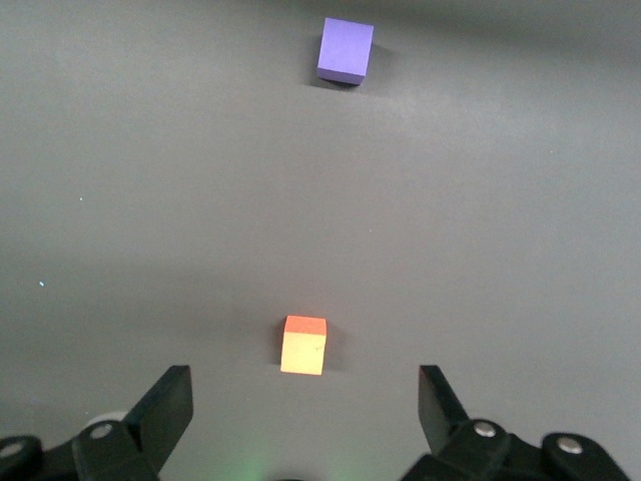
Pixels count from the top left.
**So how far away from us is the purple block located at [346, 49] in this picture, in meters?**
It's 0.480 m away.

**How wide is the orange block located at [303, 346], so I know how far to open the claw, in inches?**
My estimate is 2.4 in.

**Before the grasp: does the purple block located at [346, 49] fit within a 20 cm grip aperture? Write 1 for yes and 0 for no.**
1

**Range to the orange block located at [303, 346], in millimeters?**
Roughly 556 mm from the viewpoint.

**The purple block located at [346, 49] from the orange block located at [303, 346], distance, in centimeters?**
Estimated: 40.0 cm.

